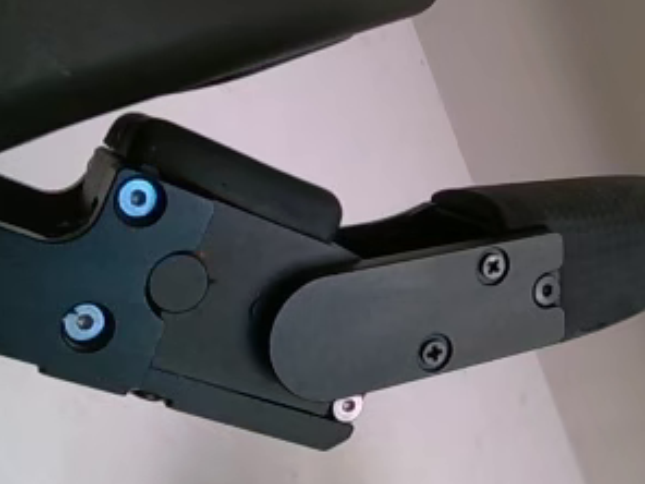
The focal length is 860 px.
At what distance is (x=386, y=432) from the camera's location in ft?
1.203

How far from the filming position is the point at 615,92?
1.660ft

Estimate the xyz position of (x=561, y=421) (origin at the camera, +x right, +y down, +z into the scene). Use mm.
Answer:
(155, 116, 553)

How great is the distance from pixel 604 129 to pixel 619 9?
0.075 m

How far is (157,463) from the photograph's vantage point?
0.257 m

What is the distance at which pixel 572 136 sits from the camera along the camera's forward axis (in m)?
0.524

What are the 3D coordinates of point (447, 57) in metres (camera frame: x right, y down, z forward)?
(0.078, -0.114, 0.519)

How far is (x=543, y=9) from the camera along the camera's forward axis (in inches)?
19.63

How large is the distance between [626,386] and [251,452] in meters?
0.366

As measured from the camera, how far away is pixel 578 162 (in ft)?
1.735

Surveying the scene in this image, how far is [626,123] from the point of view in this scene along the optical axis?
1.680ft

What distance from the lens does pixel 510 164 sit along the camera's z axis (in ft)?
1.764

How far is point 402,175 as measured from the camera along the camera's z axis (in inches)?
17.87

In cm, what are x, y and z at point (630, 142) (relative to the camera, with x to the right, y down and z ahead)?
(19.1, -6.1, 51.7)
